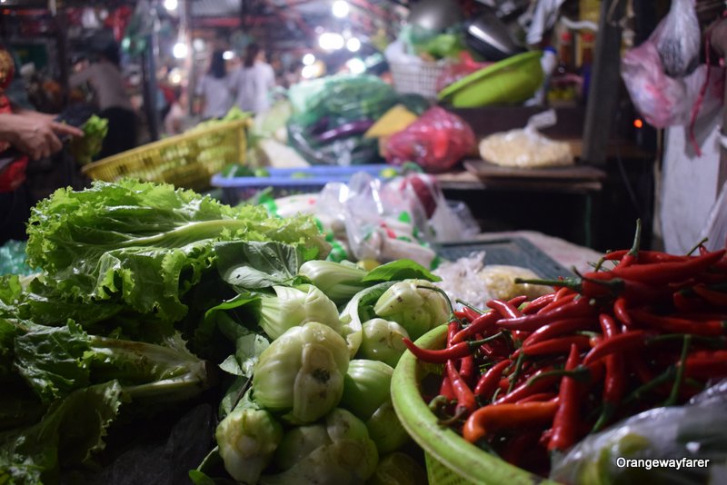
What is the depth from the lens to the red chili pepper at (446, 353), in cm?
63.8
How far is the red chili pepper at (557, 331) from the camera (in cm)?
56.4
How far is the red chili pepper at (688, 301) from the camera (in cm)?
54.5
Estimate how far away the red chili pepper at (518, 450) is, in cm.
50.3
